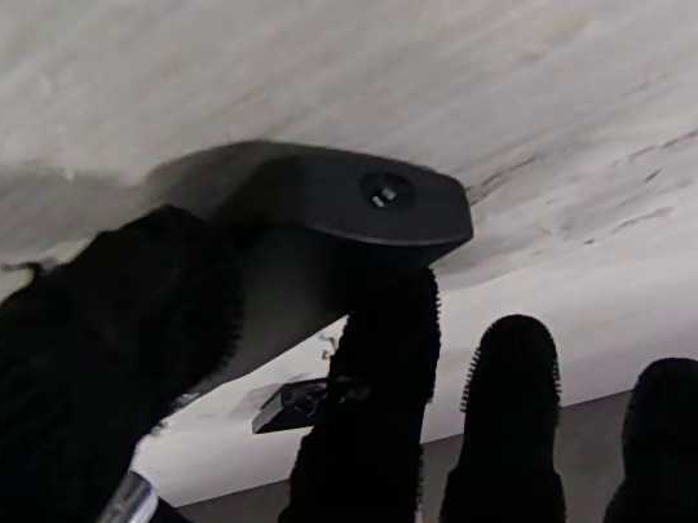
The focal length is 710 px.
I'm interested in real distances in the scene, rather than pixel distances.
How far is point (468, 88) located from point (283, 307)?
4.5 centimetres

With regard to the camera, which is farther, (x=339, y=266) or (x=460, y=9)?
(x=339, y=266)

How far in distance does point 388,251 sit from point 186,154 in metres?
0.030

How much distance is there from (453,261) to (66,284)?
0.097m

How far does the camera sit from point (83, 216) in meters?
0.113

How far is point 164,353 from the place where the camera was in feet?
0.251

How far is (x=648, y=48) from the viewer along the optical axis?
9.0 cm

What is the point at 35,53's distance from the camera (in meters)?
0.078

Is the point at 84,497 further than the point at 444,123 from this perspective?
No

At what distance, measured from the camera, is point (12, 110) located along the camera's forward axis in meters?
0.086

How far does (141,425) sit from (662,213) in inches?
4.76

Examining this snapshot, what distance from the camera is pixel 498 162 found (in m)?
0.115

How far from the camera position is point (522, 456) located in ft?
0.418

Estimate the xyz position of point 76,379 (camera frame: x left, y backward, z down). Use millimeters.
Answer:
(24, -66, 10)

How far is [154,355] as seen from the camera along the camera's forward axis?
7.5 cm

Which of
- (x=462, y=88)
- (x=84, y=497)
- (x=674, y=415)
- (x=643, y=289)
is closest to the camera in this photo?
(x=84, y=497)

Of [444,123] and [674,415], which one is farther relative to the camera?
[674,415]

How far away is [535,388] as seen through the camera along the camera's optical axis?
0.136 meters

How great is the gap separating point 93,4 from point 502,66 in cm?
4.8

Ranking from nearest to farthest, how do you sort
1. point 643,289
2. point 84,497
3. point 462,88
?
1. point 84,497
2. point 462,88
3. point 643,289

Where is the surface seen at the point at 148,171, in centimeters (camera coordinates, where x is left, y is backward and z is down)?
(2.7, -10.3, -1.3)

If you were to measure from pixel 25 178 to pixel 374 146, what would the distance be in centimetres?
4.7

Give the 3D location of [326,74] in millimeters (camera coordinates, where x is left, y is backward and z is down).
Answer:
(2, -88, -23)
